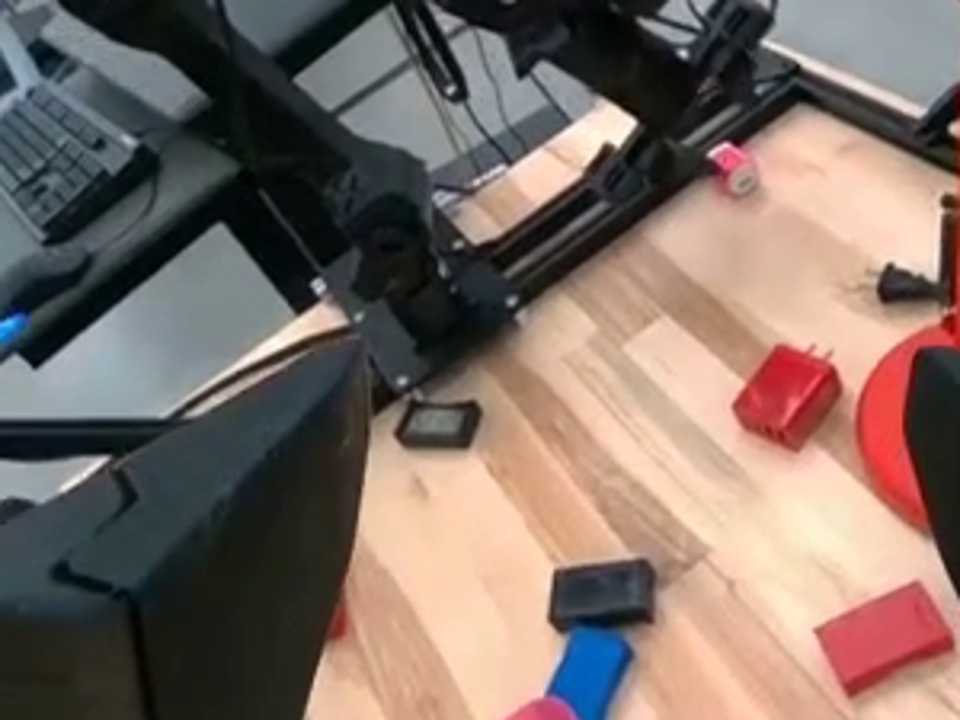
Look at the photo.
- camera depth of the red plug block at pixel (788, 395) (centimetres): 65.5
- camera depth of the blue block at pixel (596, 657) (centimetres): 58.7
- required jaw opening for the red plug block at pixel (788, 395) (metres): 0.050
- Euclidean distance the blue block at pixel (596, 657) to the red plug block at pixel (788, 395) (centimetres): 19.7
